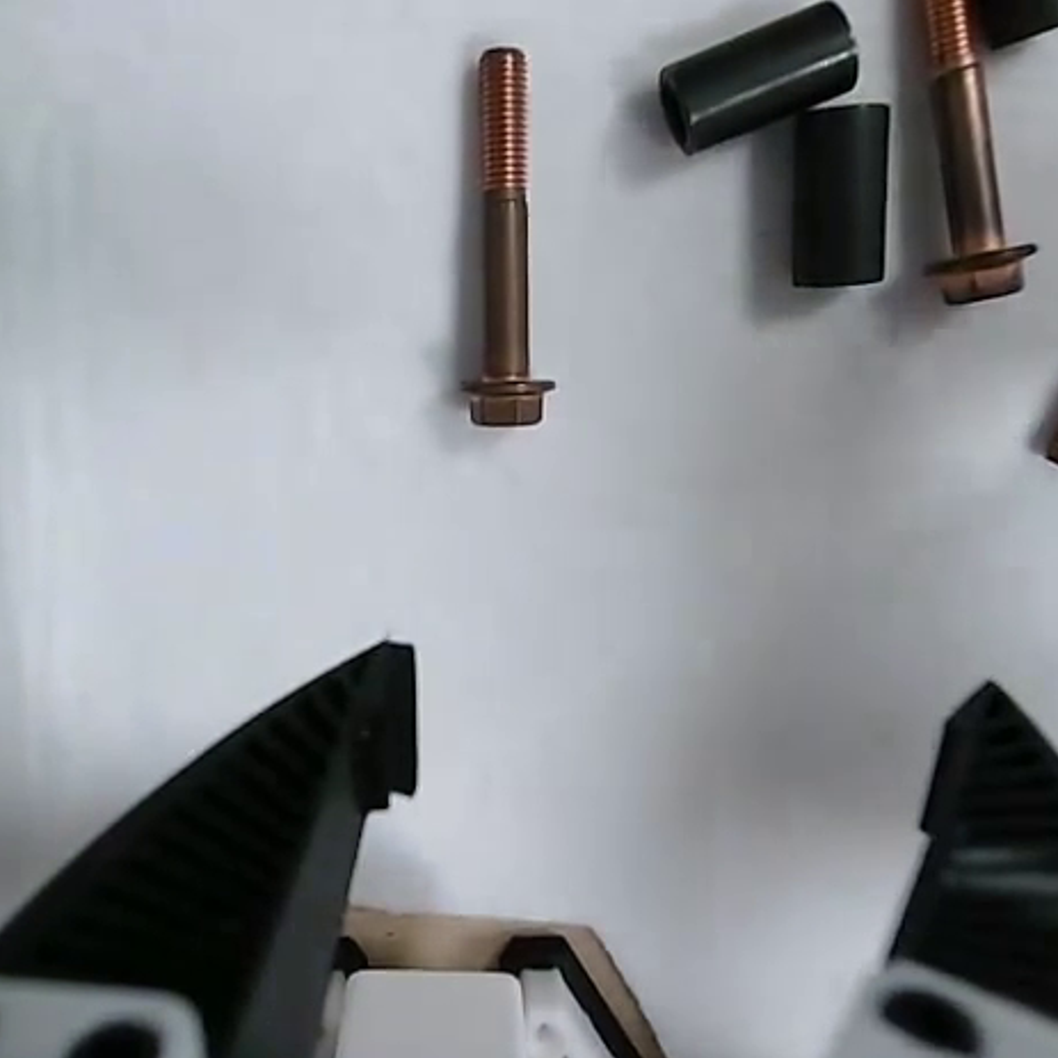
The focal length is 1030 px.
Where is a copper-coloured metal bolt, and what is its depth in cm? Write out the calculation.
Position in the image: (508, 398)
Edge pixels: (509, 49), (509, 426)
Size in the image = 426 - 49 = 377 px
Physical size ~ 7.4 cm
Depth = focal length * physical size / size in the image = 1030 * 7.4 / 377 = 20.2 cm
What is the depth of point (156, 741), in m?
0.24
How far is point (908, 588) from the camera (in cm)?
23.6
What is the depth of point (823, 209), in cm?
20.7
